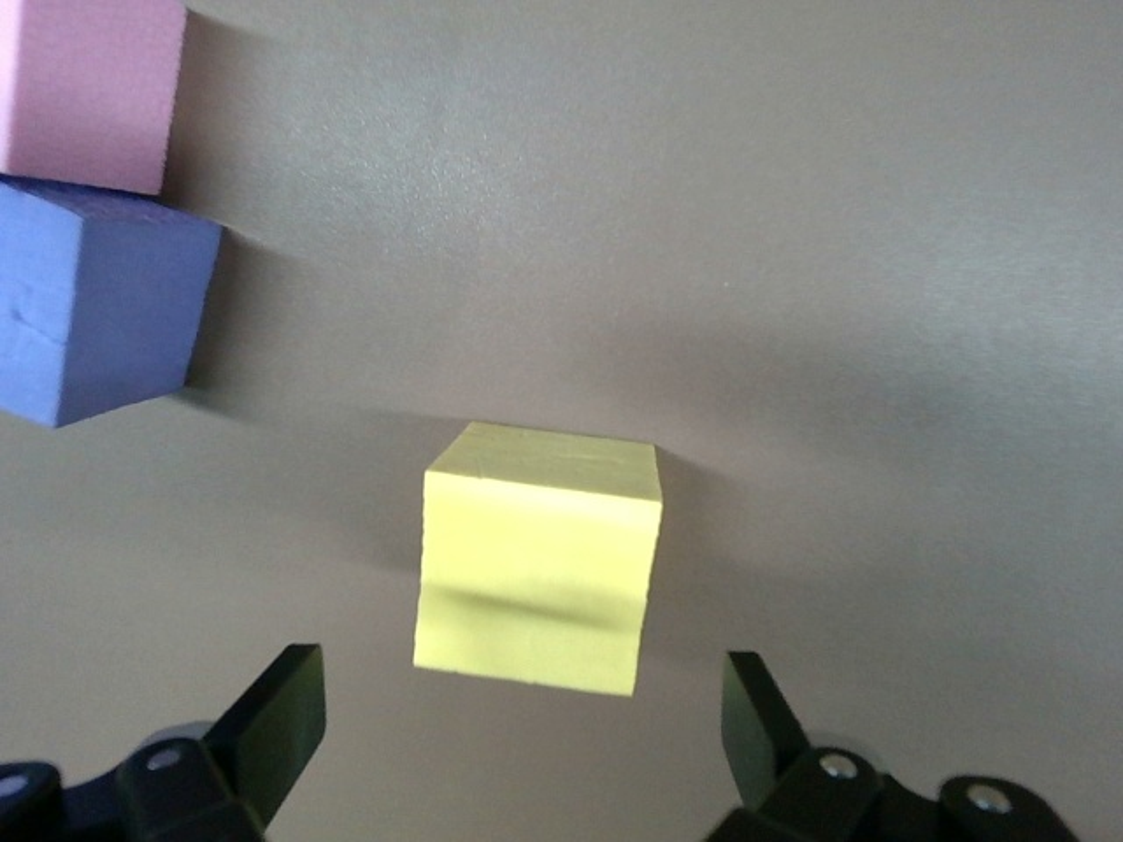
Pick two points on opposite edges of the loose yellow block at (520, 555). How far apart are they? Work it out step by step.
Real span ≈ 6.3 cm
Endpoints: (422, 542), (652, 573)
Span in the image = √((652 - 422)² + (573 - 542)²) = 232 px
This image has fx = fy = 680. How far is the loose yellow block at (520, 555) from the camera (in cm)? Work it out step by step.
Distance = focal length × real span / span in the image = 680 × 6.3 / 232 = 18.5 cm
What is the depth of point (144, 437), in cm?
25.1
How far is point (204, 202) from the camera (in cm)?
22.8
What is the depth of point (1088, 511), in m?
0.228
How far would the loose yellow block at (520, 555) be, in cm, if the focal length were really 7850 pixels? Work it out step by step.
Distance = focal length × real span / span in the image = 7850 × 6.3 / 232 = 213.2 cm
